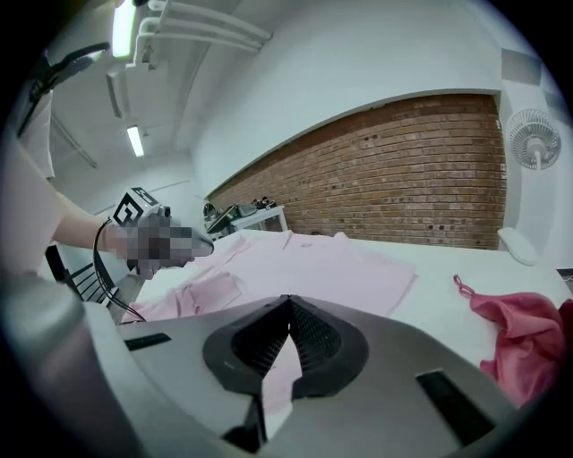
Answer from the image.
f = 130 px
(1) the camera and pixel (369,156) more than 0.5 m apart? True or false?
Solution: True
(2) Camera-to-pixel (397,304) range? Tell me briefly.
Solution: Approximately 0.14 m.
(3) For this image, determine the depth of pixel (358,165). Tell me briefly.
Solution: That's 1.02 m.
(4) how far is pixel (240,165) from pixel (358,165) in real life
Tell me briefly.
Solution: Roughly 1.66 m in a straight line.
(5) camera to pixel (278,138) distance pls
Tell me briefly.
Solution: Depth: 1.27 m.
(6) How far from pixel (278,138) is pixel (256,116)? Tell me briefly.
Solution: My estimate is 0.48 m.
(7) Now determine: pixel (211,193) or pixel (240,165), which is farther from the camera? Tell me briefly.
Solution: I'd go with pixel (211,193).
